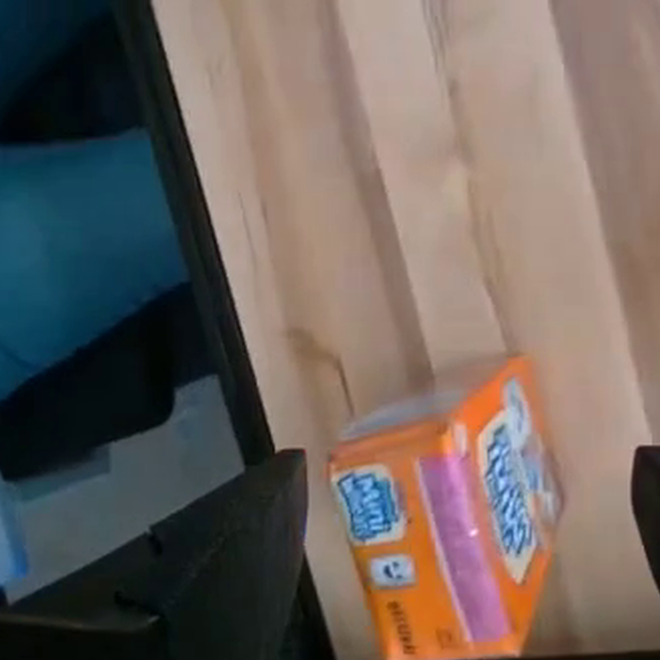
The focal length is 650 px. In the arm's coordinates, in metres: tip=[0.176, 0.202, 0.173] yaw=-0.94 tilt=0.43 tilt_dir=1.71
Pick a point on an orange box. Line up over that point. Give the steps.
Orange box: at (446, 492)
Where the gripper would land: (606, 342)
Gap right in the image ~ -0.028 m
Gap up in the image ~ -0.028 m
Image right, in the arm's axes = (cos(yaw), sin(yaw)) = (cos(-0.94), sin(-0.94)) = (0.590, -0.808)
Image up, in the arm's axes = (-sin(yaw), cos(yaw)) = (0.808, 0.590)
Move = gap right * image right + gap up * image up = -0.028 * (0.590, -0.808) + (-0.028) * (0.808, 0.590) = (-0.039, 0.006) m
Target = tip + move = (0.176, 0.202) + (-0.039, 0.006) = (0.137, 0.208) m
Distance to move = sqrt((-0.039)**2 + 0.006**2) = 0.039 m
Lined up already (within 0.02 m)? 0.039 >= 0.02, so no
